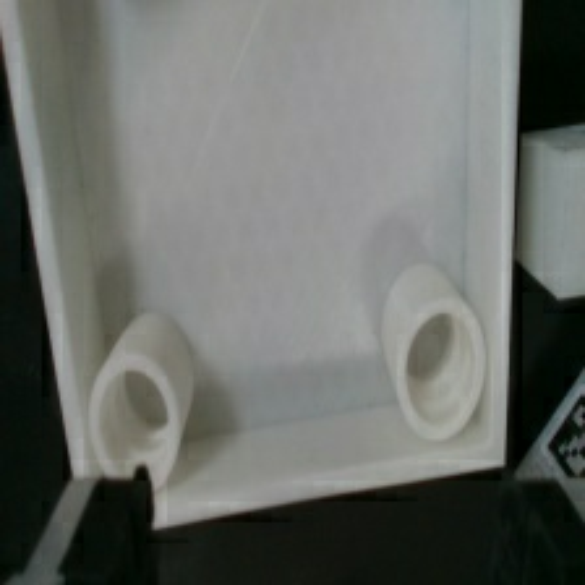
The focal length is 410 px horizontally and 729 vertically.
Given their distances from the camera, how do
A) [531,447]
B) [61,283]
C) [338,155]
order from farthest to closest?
1. [531,447]
2. [338,155]
3. [61,283]

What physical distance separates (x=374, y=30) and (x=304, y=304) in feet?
0.219

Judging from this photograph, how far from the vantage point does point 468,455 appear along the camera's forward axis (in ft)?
0.519

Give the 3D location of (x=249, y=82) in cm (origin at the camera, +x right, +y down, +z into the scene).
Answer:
(-1.8, -4.4, 15.7)

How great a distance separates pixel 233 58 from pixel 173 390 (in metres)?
0.073

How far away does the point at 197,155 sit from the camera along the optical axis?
161 mm

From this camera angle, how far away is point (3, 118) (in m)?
0.157

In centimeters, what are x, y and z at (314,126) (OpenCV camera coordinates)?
(0.7, -3.5, 16.1)

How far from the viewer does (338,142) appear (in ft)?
0.534

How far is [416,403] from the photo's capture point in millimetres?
160

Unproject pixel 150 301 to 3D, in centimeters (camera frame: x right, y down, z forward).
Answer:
(-6.1, 0.3, 17.1)

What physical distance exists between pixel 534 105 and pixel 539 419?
8.2 cm

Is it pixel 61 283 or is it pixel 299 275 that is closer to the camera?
pixel 61 283

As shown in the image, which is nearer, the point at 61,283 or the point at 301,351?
the point at 61,283

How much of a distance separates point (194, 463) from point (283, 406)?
0.130 feet

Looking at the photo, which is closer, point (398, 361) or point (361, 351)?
point (398, 361)

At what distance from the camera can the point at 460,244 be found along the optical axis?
17.2 cm

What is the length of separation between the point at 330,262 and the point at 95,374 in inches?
3.78

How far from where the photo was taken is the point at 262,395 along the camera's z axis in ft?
0.592

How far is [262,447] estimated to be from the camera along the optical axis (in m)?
0.173

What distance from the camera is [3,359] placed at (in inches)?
6.87

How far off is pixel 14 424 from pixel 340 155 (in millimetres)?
155

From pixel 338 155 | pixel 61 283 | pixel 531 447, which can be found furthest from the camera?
pixel 531 447
